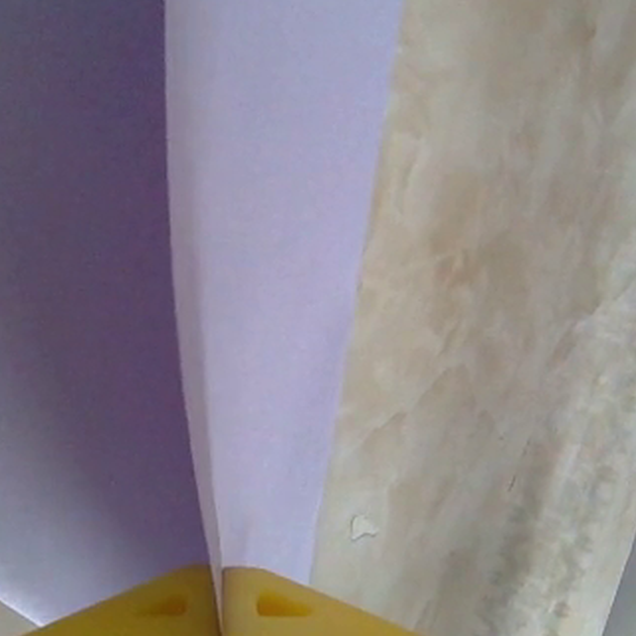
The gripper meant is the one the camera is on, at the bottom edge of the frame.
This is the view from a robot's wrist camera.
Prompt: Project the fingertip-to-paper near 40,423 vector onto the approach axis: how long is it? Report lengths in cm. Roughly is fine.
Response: 2 cm

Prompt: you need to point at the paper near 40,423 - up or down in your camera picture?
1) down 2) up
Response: 2

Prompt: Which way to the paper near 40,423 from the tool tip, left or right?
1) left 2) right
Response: 1

